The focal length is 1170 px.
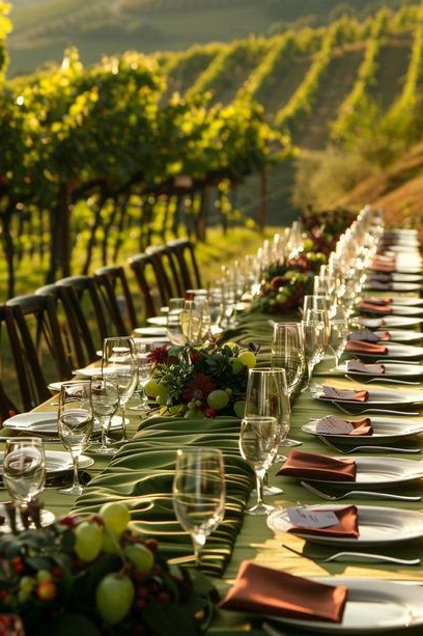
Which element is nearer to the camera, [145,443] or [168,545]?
[168,545]

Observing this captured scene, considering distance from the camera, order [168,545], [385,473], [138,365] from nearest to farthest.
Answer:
1. [168,545]
2. [385,473]
3. [138,365]

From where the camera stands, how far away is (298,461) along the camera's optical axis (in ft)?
8.42

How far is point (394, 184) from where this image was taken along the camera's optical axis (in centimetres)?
2077

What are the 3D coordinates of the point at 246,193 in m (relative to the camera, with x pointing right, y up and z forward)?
(1.10, 3.92, 36.92)

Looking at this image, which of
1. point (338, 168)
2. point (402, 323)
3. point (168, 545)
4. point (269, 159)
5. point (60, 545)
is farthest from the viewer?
point (338, 168)

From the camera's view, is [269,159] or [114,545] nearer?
[114,545]

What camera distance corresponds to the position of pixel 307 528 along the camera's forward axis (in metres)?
2.13

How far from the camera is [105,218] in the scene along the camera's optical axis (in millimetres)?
17695

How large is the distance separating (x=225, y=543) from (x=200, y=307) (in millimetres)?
1700

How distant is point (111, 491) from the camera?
2364mm

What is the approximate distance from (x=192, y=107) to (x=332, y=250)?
8.90 meters

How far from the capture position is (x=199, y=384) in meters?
2.98

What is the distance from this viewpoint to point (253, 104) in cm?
1818

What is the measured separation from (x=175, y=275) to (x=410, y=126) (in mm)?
18431

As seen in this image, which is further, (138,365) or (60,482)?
(138,365)

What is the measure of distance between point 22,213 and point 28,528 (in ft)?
43.9

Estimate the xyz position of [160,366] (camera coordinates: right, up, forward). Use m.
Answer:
(-0.14, -0.13, 3.09)

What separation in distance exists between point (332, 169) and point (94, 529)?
23.0 metres

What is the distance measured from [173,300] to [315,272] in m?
1.55

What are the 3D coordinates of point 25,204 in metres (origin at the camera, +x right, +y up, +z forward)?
(-1.76, 1.07, 11.06)

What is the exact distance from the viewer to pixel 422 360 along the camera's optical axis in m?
4.24

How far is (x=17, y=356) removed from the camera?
14.2 ft
